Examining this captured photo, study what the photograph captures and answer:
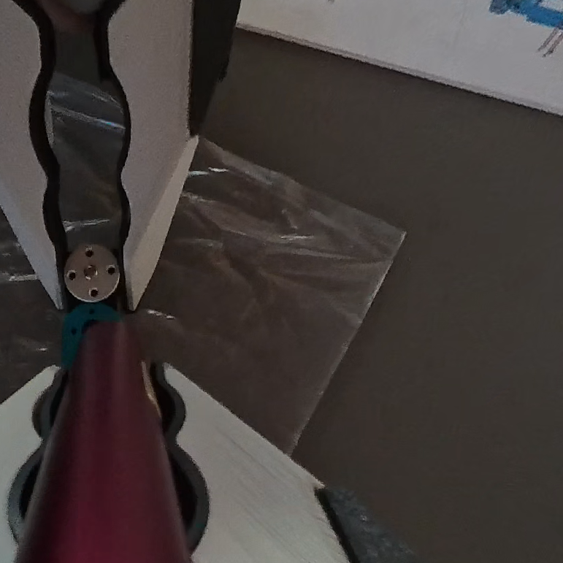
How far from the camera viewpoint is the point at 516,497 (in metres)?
0.280

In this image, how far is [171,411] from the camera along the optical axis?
0.385ft

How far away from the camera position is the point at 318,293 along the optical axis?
0.278m

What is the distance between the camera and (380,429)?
0.273 meters

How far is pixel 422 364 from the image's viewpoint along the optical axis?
11.12 inches

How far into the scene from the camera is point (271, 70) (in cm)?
29.3

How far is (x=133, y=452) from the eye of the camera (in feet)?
0.256

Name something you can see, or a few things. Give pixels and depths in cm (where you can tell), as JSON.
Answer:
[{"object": "horn", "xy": [93, 282], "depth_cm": 20.6}, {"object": "bracket", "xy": [77, 332]}]

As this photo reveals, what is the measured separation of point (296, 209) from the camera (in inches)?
11.16

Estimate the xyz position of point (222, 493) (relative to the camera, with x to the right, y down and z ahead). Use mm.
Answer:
(-9, 33, 89)
